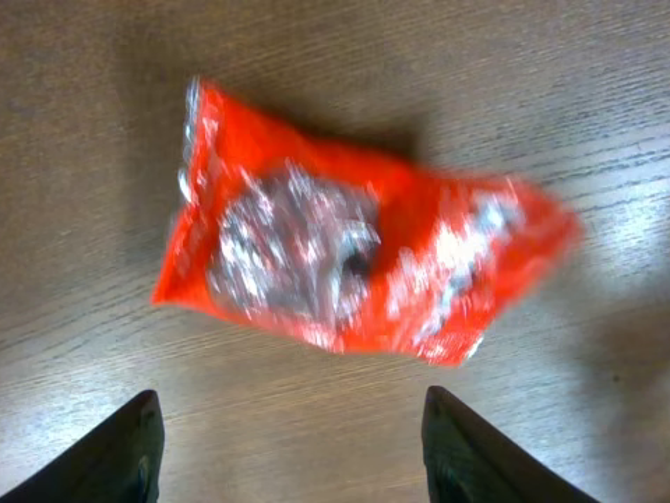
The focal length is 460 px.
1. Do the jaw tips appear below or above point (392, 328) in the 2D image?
In the 2D image, the jaw tips are below point (392, 328).
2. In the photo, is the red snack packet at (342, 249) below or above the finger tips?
In the photo, the red snack packet at (342, 249) is above the finger tips.
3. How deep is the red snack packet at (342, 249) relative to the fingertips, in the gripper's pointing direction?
I'd say 4.2 inches.
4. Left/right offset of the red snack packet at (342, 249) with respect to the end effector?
0.8 inches right, approximately.
